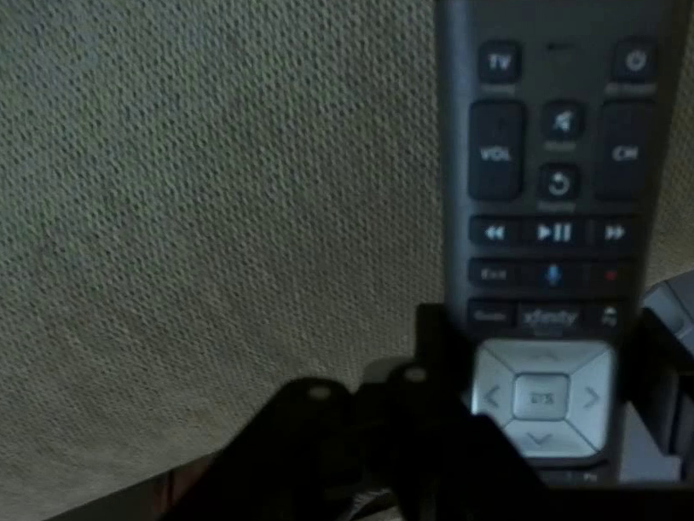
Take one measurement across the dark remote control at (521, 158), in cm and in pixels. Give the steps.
Physical size: about 4.5 cm
Edge pixels: (442, 158), (662, 158)
Size in the image = 662 - 442 = 220 px
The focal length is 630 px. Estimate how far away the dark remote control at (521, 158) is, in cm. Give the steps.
Depth = focal length * physical size / size in the image = 630 * 4.5 / 220 = 12.9 cm
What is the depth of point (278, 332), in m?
0.265
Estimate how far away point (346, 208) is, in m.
0.233
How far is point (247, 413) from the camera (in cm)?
30.8
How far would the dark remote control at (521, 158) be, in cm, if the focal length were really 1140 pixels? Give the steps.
Depth = focal length * physical size / size in the image = 1140 * 4.5 / 220 = 23.3 cm
